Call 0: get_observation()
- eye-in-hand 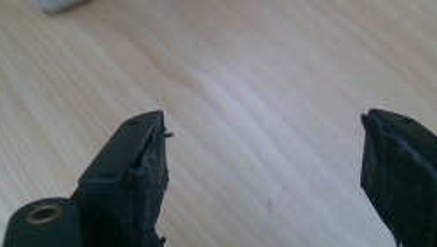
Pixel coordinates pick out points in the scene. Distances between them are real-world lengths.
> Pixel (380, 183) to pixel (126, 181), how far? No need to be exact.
Approximately 6 cm.
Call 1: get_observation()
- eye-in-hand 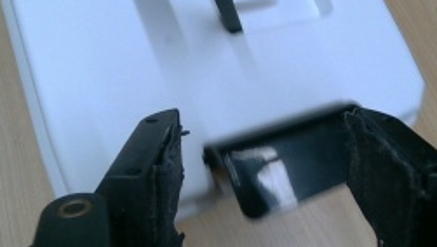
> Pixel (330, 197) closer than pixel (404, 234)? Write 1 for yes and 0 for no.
0
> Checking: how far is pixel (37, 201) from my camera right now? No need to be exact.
Approximately 26 cm.
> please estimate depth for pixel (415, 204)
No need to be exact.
Approximately 7 cm.
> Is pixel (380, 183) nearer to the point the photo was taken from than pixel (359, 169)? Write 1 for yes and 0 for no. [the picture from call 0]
1
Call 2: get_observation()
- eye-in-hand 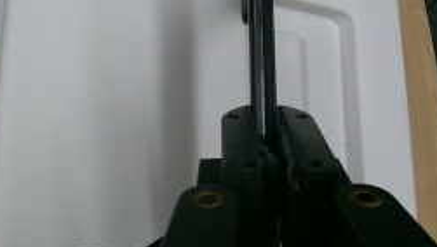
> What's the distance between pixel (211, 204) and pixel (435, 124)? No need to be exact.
Approximately 42 cm.
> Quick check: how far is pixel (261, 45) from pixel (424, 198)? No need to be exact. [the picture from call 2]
Approximately 36 cm.
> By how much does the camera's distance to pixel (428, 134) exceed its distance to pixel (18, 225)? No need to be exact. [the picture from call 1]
Approximately 10 cm.
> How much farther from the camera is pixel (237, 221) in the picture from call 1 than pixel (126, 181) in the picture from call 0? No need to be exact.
22 cm.
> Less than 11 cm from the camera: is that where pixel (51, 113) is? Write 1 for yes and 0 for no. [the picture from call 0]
0
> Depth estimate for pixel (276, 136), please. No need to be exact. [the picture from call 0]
Approximately 20 cm.
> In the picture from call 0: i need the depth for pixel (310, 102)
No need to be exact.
Approximately 21 cm.
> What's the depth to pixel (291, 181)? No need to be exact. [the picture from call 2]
Approximately 8 cm.
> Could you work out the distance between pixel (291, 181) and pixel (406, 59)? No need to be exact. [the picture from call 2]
Approximately 39 cm.
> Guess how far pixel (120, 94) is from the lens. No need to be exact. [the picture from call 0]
Approximately 21 cm.
